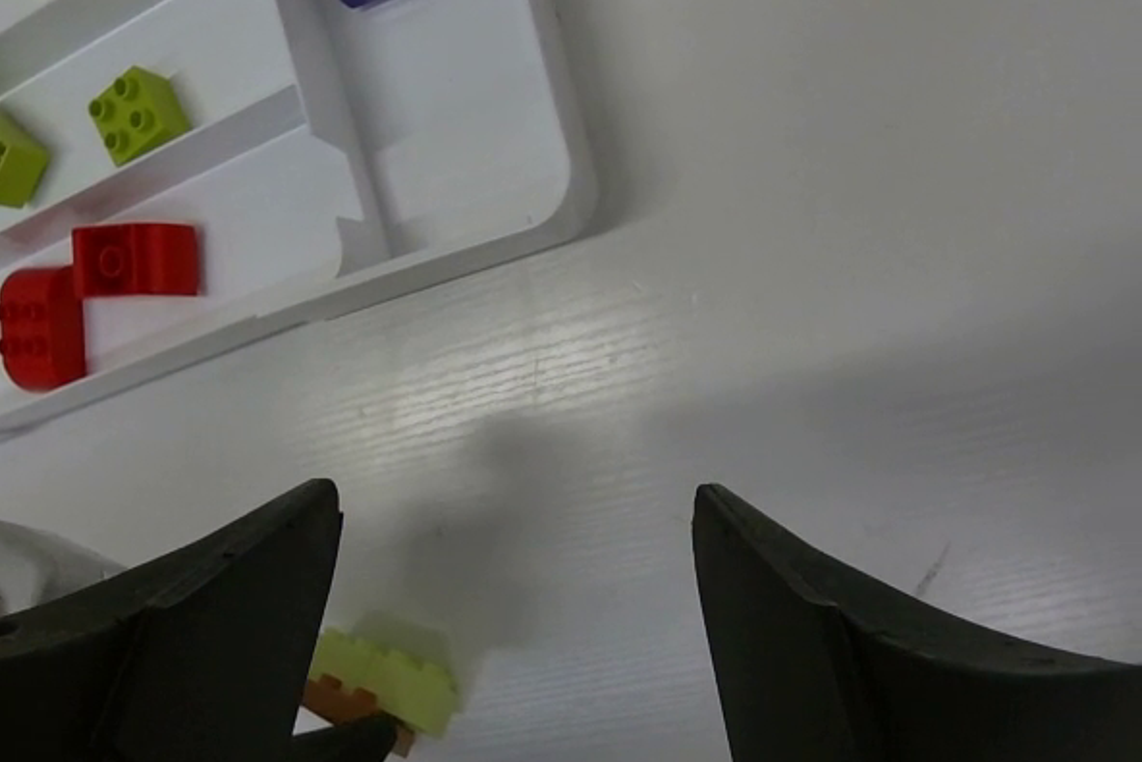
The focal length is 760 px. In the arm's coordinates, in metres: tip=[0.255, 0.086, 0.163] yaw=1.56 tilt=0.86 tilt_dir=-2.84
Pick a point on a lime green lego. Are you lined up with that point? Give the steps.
Lime green lego: at (135, 114)
Spot straight below the gripper: (662, 431)
Gap right in the picture ≈ -0.220 m
Gap up in the picture ≈ 0.133 m
Picture right, in the arm's axes = (cos(yaw), sin(yaw)) = (cos(1.56), sin(1.56)) = (0.011, 1.000)
Picture up, in the arm's axes = (-sin(yaw), cos(yaw)) = (-1.000, 0.011)
Move = gap right × picture right + gap up × picture up = -0.220 × (0.011, 1.000) + 0.133 × (-1.000, 0.011) = (-0.135, -0.219) m
New position = tip + move = (0.255, 0.086) + (-0.135, -0.219) = (0.120, -0.133) m
Length of the move = √((-0.135)² + (-0.219)²) = 0.257 m
Lined up (within 0.02 m)? 0.257 ≥ 0.02, so no
